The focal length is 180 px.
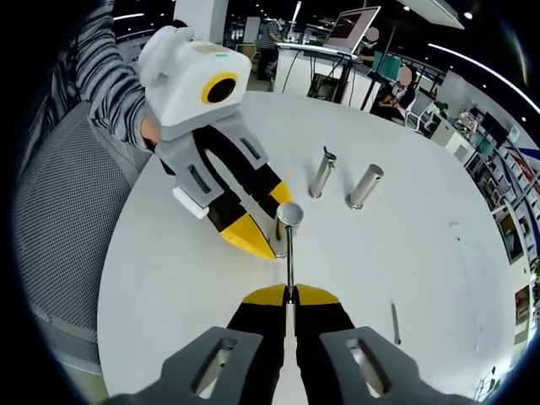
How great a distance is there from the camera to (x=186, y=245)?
16.2 centimetres

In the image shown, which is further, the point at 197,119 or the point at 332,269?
the point at 332,269

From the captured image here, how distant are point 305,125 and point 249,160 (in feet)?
0.814

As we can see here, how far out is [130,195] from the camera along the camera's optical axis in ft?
0.601

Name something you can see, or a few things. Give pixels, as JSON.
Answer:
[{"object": "cotter pin", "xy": [288, 254]}]

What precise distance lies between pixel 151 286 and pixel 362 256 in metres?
0.229

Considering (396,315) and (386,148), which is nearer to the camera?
(396,315)

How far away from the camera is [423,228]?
227mm

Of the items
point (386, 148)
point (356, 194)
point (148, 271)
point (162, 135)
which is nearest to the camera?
point (162, 135)

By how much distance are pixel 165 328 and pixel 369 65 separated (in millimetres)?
2276

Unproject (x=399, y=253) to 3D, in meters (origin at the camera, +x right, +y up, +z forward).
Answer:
(0.156, -0.062, 0.193)

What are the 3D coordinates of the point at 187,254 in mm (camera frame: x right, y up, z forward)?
(-93, -48, 157)

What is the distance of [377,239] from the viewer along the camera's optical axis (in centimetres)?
20.2

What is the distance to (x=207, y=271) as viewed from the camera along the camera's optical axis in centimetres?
15.2

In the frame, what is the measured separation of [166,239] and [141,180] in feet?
0.376

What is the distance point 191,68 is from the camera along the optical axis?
6.8 cm

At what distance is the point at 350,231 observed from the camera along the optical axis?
20.3 centimetres

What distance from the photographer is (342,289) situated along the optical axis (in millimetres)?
159
